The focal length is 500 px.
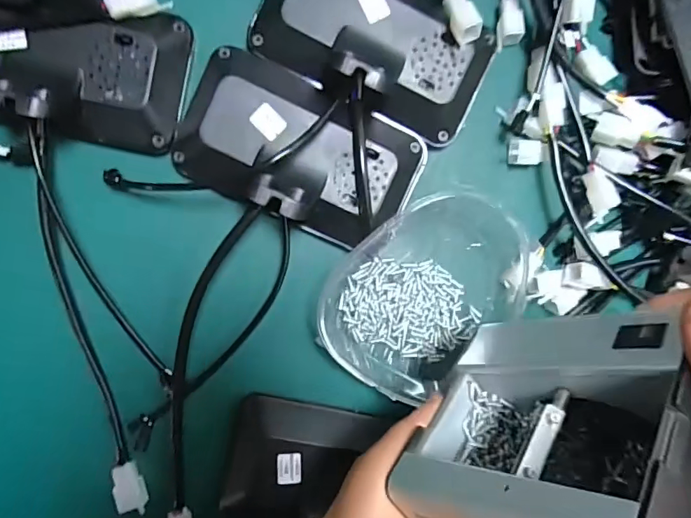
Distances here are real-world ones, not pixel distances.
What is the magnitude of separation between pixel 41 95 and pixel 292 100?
0.15 meters

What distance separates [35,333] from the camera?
0.52 meters

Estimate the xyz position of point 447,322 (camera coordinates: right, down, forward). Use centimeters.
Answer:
(7.4, 4.7, 36.1)

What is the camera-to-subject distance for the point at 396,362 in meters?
0.36

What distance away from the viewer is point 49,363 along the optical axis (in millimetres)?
540

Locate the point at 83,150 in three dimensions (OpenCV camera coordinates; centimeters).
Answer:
(-17.8, -7.4, 33.7)

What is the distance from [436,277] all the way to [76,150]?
264mm

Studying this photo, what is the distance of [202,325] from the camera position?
0.35 metres

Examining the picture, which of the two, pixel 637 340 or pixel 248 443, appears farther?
pixel 248 443

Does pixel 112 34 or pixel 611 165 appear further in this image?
pixel 611 165

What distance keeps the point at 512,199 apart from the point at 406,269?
0.10 metres

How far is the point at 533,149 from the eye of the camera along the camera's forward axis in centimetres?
36.1

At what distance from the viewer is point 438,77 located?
333 millimetres

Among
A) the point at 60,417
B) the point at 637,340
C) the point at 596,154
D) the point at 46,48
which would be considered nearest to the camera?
the point at 637,340

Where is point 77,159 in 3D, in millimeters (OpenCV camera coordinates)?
(-181, -67, 336)

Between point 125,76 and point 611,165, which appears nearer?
point 125,76

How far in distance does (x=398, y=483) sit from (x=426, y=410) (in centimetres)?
4.6

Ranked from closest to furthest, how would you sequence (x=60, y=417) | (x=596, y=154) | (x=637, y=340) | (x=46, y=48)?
(x=637, y=340) → (x=46, y=48) → (x=596, y=154) → (x=60, y=417)

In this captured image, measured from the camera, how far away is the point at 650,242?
38.5cm

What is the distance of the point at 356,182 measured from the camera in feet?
1.08

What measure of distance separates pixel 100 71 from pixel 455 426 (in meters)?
0.30

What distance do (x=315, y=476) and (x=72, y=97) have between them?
29.4 cm

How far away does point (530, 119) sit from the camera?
0.36 m
